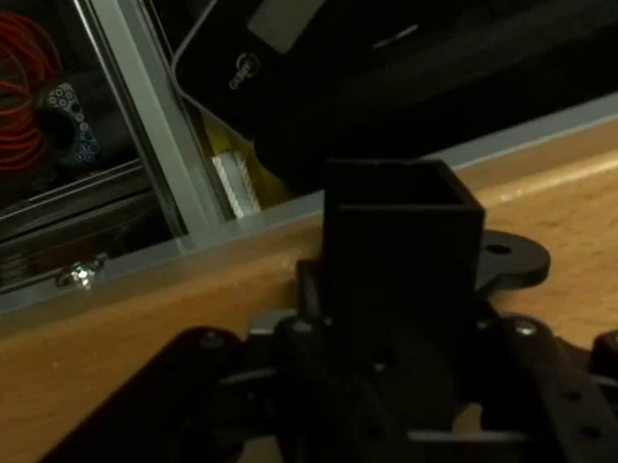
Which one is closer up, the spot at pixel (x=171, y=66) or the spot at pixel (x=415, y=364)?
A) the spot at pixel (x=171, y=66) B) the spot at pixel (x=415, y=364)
B
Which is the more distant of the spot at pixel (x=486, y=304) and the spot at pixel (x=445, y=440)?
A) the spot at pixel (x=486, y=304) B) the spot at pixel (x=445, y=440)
A
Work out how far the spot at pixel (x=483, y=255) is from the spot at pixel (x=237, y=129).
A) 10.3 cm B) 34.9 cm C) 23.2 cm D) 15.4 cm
D
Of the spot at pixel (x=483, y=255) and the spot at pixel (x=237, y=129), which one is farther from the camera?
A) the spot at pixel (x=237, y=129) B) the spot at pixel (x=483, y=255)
A
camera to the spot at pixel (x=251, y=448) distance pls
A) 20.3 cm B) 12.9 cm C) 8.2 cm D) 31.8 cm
A
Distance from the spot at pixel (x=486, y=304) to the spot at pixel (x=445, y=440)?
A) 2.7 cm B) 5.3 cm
B
